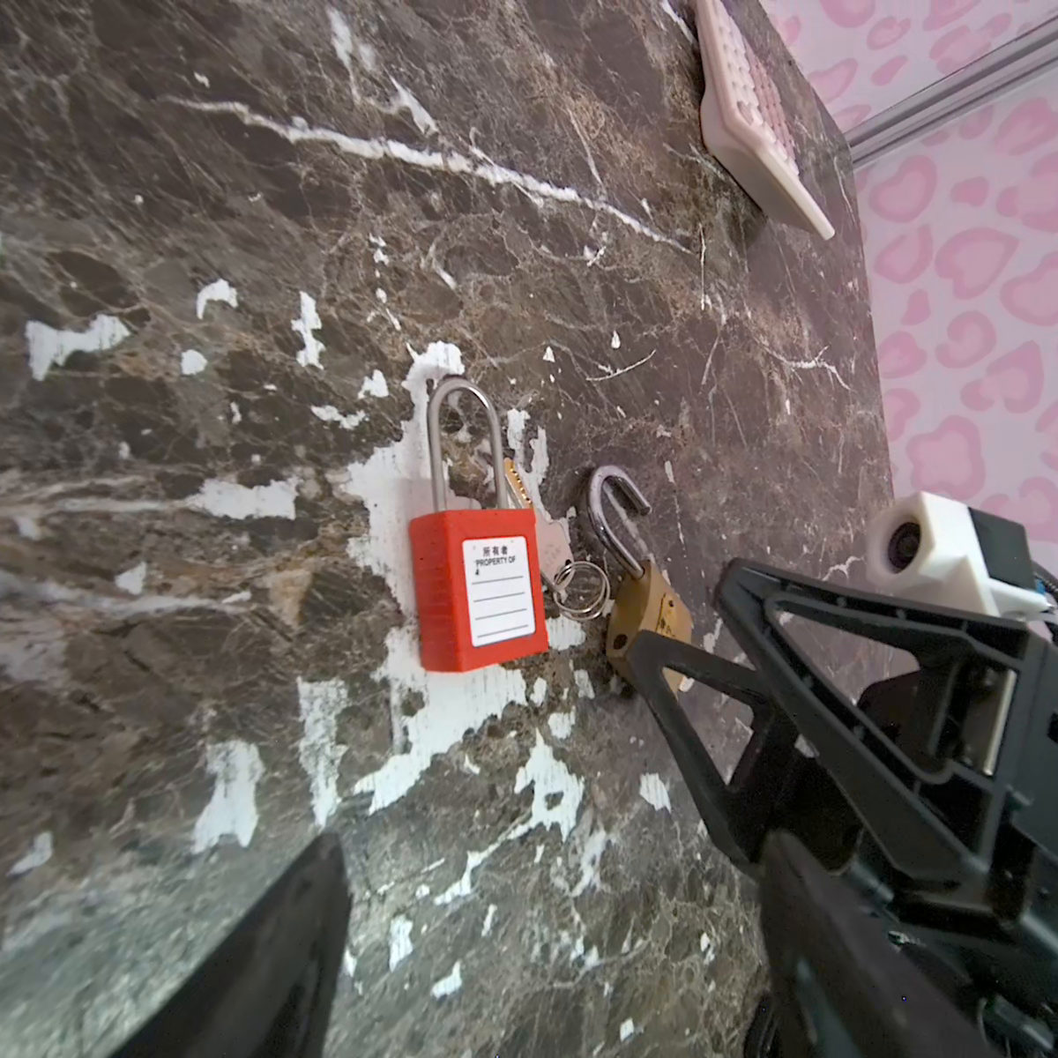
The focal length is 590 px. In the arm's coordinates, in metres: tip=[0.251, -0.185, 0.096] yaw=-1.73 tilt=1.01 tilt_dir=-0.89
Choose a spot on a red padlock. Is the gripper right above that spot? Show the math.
Red padlock: pixel (474, 548)
Spot straight below the gripper: (289, 794)
Error right in the image ~ 0.042 m
Error up in the image ~ 0.062 m
Image right, in the arm's axes = (cos(yaw), sin(yaw)) = (cos(-1.73), sin(-1.73)) = (-0.159, -0.987)
Image up, in the arm's axes = (-sin(yaw), cos(yaw)) = (0.987, -0.159)
Move = error right * image right + error up * image up = 0.042 * (-0.159, -0.987) + 0.062 * (0.987, -0.159) = (0.055, -0.051) m
New position = tip + move = (0.251, -0.185) + (0.055, -0.051) = (0.306, -0.236) m
Distance to move = sqrt(0.055**2 + (-0.051)**2) = 0.075 m
Lined up (within 0.02 m)? 0.075 >= 0.02, so no
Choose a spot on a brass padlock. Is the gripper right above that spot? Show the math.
Brass padlock: pixel (651, 607)
Spot straight below the gripper: (289, 794)
Error right in the image ~ 0.141 m
Error up in the image ~ 0.052 m
Image right, in the arm's axes = (cos(yaw), sin(yaw)) = (cos(-1.73), sin(-1.73)) = (-0.159, -0.987)
Image up, in the arm's axes = (-sin(yaw), cos(yaw)) = (0.987, -0.159)
Move = error right * image right + error up * image up = 0.141 * (-0.159, -0.987) + 0.052 * (0.987, -0.159) = (0.029, -0.147) m
New position = tip + move = (0.251, -0.185) + (0.029, -0.147) = (0.280, -0.332) m
Distance to move = sqrt(0.029**2 + (-0.147)**2) = 0.150 m
Lined up (within 0.02 m)? 0.150 >= 0.02, so no
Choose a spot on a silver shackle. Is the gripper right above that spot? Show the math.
Silver shackle: pixel (457, 380)
Spot straight below the gripper: (289, 794)
Error right in the image ~ 0.039 m
Error up in the image ~ 0.116 m
Image right, in the arm's axes = (cos(yaw), sin(yaw)) = (cos(-1.73), sin(-1.73)) = (-0.159, -0.987)
Image up, in the arm's axes = (-sin(yaw), cos(yaw)) = (0.987, -0.159)
Move = error right * image right + error up * image up = 0.039 * (-0.159, -0.987) + 0.116 * (0.987, -0.159) = (0.108, -0.057) m
New position = tip + move = (0.251, -0.185) + (0.108, -0.057) = (0.359, -0.242) m
Distance to move = sqrt(0.108**2 + (-0.057)**2) = 0.122 m
Lined up (within 0.02 m)? 0.122 >= 0.02, so no
